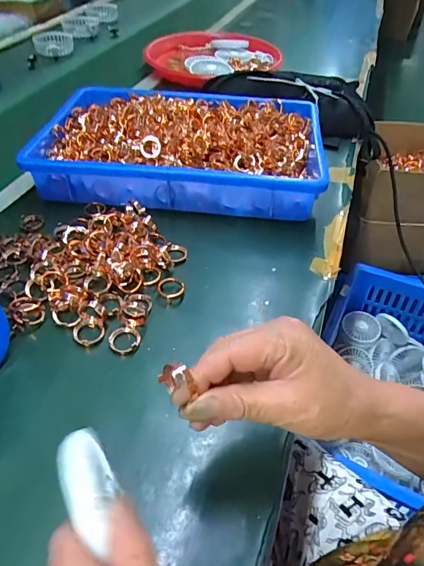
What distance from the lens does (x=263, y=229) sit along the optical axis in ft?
1.700

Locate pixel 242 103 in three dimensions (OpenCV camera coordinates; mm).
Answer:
(43, -256, 604)

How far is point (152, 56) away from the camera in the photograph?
831 mm

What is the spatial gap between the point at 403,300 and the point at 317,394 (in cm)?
78.8

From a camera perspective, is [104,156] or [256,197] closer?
[256,197]

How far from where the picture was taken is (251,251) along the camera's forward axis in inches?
19.03

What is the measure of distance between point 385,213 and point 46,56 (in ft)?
2.642

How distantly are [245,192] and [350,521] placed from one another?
1.247ft

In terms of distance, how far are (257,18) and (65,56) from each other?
52.7 cm

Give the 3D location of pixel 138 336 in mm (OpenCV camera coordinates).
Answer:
(-67, 49, 386)

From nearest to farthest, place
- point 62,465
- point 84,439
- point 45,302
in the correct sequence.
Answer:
point 62,465
point 84,439
point 45,302

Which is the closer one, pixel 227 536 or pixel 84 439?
pixel 84 439

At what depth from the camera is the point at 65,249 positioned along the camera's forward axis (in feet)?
1.486

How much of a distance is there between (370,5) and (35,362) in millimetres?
1385

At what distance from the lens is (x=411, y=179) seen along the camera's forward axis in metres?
0.883

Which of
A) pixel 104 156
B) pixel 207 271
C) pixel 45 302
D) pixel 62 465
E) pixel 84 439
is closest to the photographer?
pixel 62 465

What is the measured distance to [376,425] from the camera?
0.257m

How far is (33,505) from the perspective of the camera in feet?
0.954

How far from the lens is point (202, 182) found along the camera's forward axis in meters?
0.480

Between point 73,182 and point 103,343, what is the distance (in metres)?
0.219

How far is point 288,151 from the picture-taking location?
1.825ft

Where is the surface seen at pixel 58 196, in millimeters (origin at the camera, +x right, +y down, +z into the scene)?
(-188, -106, 518)

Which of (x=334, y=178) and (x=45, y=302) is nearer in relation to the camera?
(x=45, y=302)
